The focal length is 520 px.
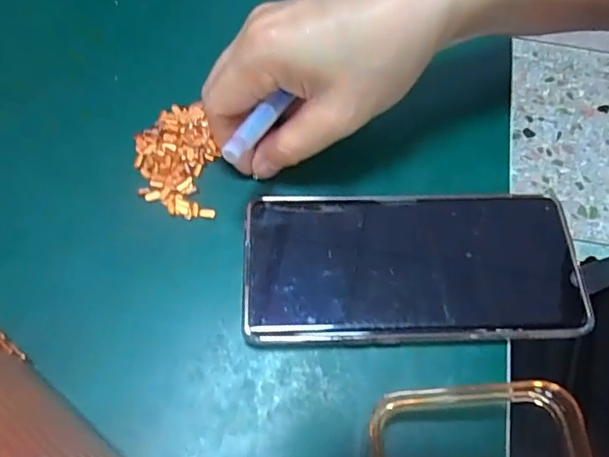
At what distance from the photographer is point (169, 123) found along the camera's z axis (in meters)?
0.29

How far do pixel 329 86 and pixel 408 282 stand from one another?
0.10m

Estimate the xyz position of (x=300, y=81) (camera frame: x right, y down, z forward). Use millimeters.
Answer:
(-2, -65, 232)

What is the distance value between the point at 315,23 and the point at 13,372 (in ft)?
0.62

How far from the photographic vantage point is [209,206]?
0.893 feet

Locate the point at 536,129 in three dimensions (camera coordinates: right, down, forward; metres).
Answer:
(0.582, -0.247, 1.295)

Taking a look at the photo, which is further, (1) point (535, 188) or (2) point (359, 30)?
(1) point (535, 188)

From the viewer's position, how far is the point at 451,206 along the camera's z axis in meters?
0.27

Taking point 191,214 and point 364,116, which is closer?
point 364,116

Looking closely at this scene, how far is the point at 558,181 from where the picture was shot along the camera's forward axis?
1.23 metres

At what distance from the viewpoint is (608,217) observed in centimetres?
118.6

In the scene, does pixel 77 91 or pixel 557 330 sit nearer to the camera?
pixel 557 330

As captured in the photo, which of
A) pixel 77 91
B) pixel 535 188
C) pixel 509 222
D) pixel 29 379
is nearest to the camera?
pixel 29 379

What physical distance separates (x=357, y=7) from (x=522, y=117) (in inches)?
47.70

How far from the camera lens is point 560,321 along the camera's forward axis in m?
0.24

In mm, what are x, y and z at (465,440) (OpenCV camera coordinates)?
(70, 91, 222)

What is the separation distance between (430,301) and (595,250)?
3.515ft

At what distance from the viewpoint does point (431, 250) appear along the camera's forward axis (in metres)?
0.25

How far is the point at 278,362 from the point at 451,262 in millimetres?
95

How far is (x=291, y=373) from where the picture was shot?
23.4 cm

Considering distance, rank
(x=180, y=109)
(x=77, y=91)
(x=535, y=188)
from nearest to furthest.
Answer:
(x=180, y=109), (x=77, y=91), (x=535, y=188)

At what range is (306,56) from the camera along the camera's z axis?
0.732 ft
